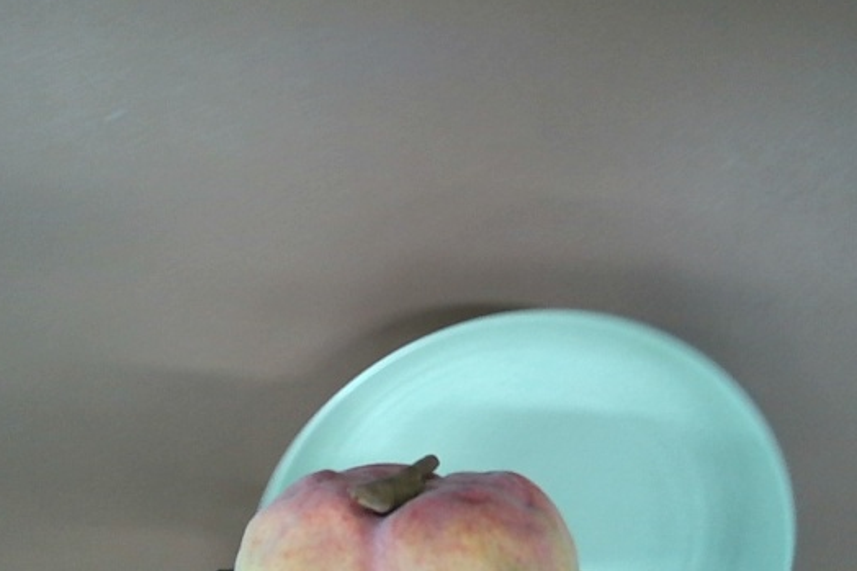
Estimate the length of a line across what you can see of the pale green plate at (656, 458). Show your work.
True size: about 19.8 cm
Opposite edges: (360, 376), (791, 552)
Size in the image = sqrt((791 - 360)^2 + (552 - 376)^2) = 466 px
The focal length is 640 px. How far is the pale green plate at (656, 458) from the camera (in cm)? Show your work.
Distance from the camera = focal length * true size / size in the image = 640 * 19.8 / 466 = 27.2 cm
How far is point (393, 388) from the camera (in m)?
0.253
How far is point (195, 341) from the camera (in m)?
0.253
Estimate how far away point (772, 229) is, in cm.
26.4
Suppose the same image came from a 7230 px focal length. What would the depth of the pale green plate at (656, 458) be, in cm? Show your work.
Distance from the camera = focal length * true size / size in the image = 7230 * 19.8 / 466 = 307.2 cm
